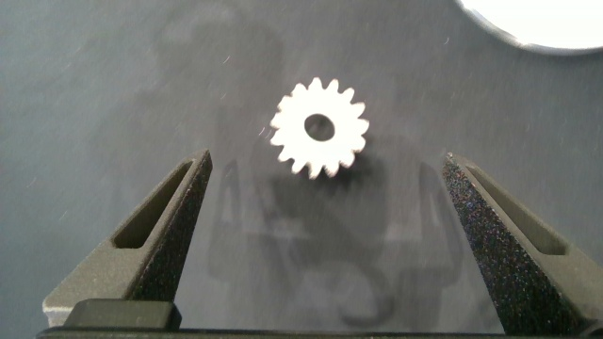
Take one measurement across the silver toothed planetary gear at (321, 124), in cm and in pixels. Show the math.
Physical size ≈ 4.3 cm
Edges: (292, 166), (347, 88)
Size in the image = √((347 - 292)² + (166 - 88)²) = 95 px
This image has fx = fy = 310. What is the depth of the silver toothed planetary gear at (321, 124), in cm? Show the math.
Depth = focal length × physical size / size in the image = 310 × 4.3 / 95 = 14.0 cm
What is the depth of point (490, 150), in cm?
16.1
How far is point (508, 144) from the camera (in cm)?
16.1
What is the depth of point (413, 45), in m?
0.162
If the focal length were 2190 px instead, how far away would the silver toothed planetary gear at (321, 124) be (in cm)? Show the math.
Depth = focal length × physical size / size in the image = 2190 × 4.3 / 95 = 99.1 cm
